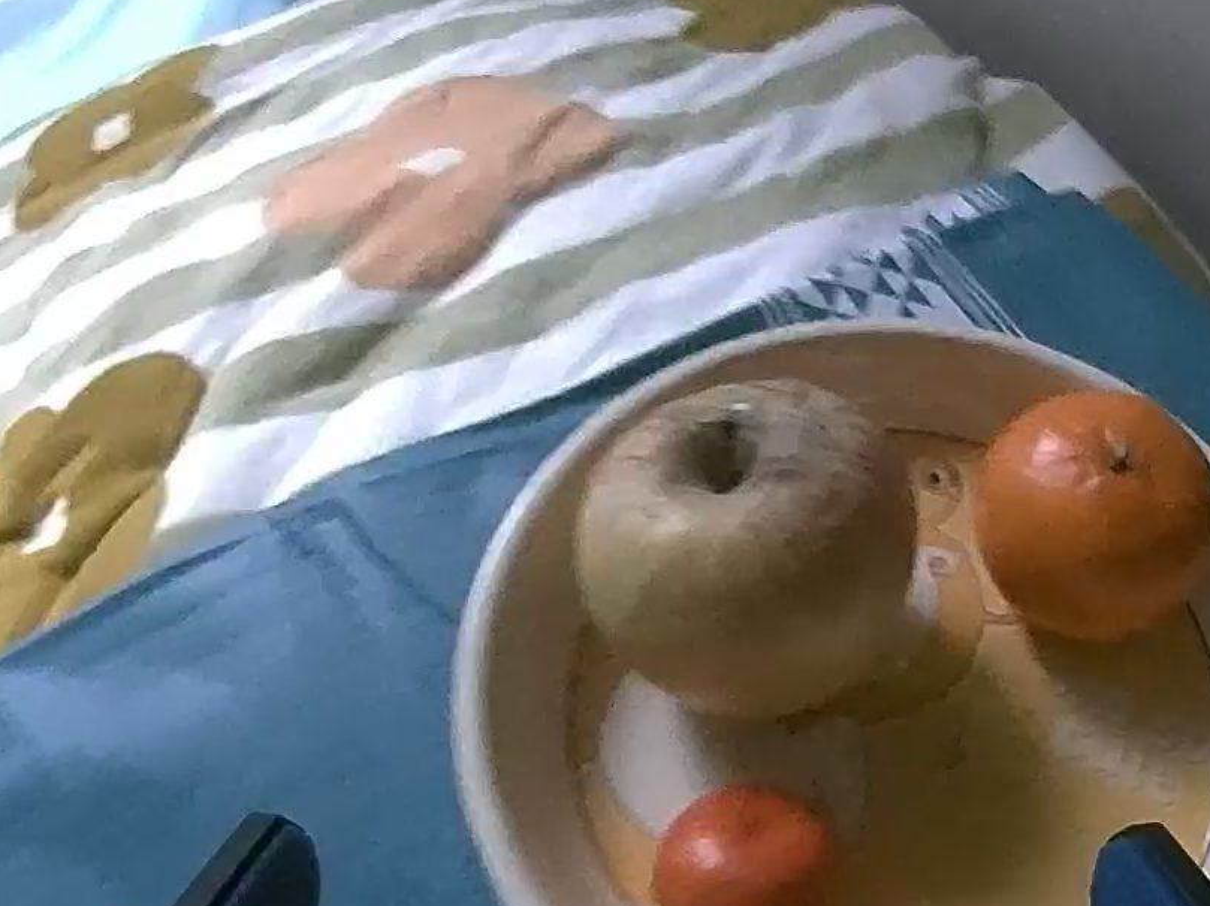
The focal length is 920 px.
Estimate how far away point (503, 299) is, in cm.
59.8
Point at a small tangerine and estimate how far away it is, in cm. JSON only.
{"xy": [742, 866], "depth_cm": 16.3}
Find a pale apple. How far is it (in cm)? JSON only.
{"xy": [748, 561], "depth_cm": 16.9}
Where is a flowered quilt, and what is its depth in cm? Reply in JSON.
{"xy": [415, 172], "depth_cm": 66.4}
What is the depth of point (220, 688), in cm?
23.0
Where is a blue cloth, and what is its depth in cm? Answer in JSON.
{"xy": [353, 694], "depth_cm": 22.8}
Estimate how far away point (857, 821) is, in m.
0.199
